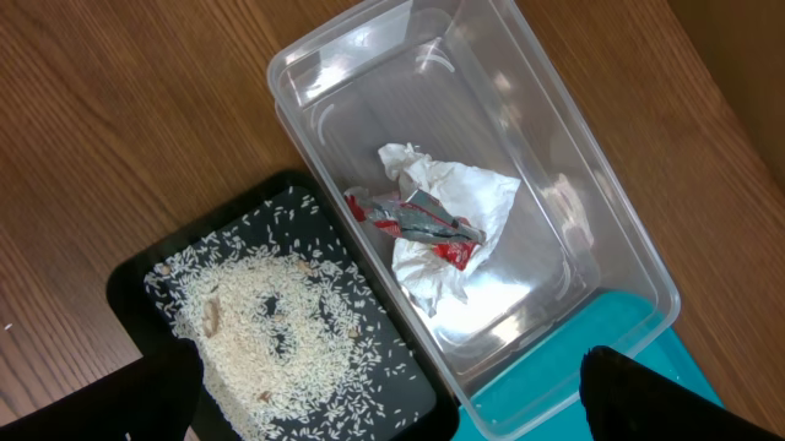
If we only count the gripper's forward direction, how far is the small red snack wrapper at pixel (415, 219) from the fingertips? Report lengths in meters. No need to be exact.
About 0.18 m.
The black tray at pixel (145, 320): nearer than 0.7 m to the end effector's fingertips?
Yes.
hand lined up w/ the small red snack wrapper at pixel (415, 219) to within 0.034 m?
No.
